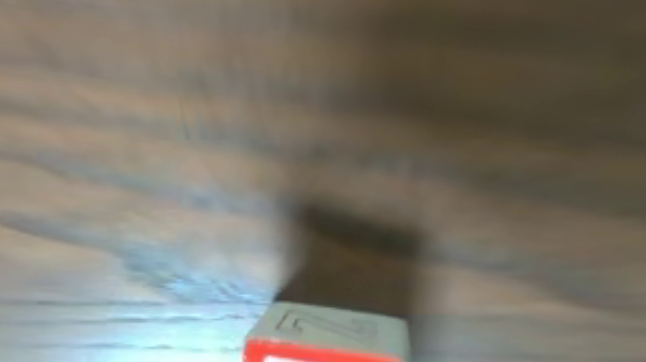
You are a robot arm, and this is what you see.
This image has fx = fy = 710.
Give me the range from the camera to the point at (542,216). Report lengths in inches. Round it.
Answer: Roughly 6 inches.
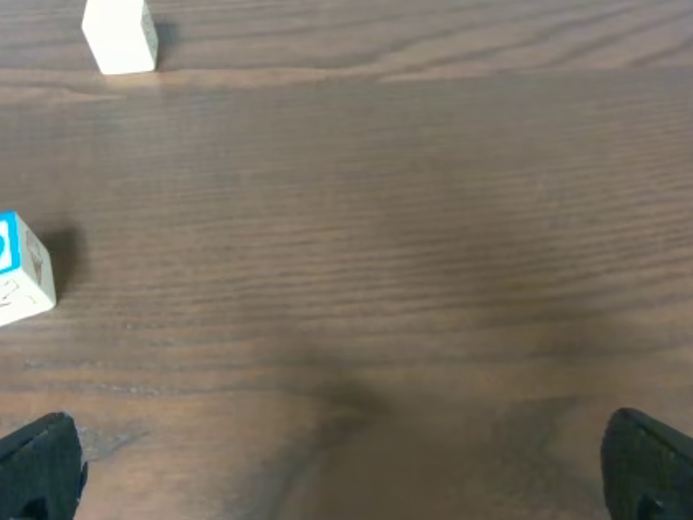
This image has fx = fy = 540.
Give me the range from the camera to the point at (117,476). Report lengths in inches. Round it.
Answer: Roughly 7 inches.
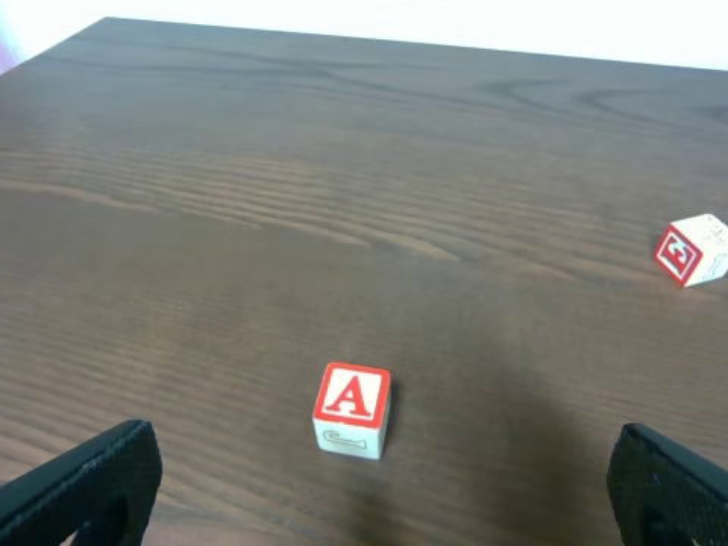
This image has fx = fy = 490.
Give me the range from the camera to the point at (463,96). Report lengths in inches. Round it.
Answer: Roughly 19 inches.
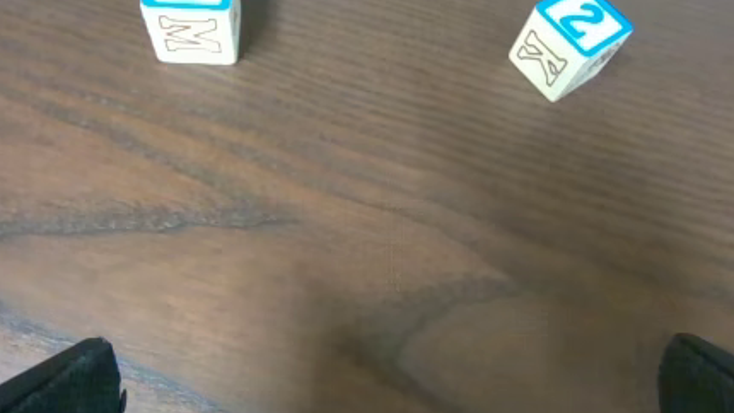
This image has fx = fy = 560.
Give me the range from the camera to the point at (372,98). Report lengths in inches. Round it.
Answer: Roughly 8 inches.
